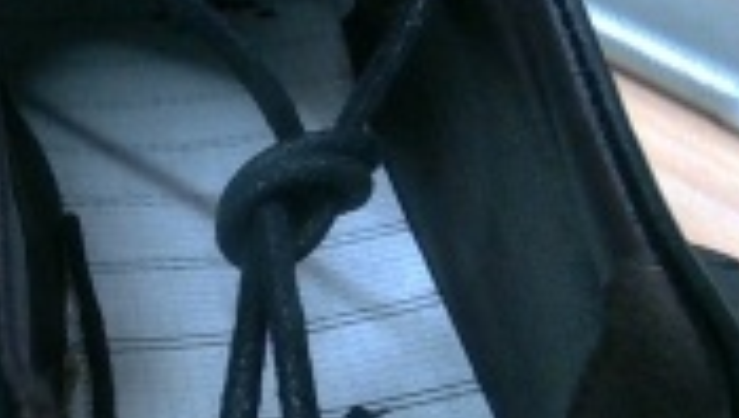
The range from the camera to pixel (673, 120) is 23 centimeters.
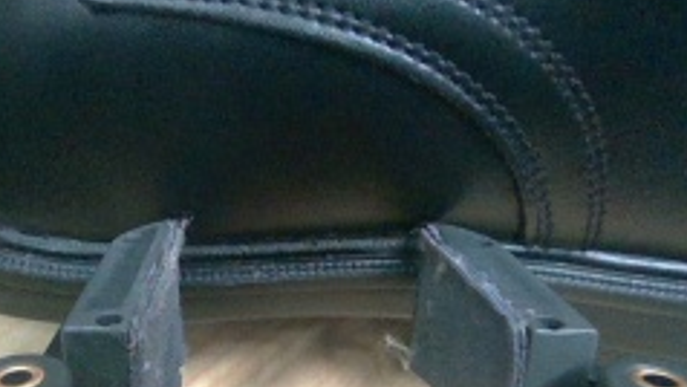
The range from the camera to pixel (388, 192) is 10 centimeters.
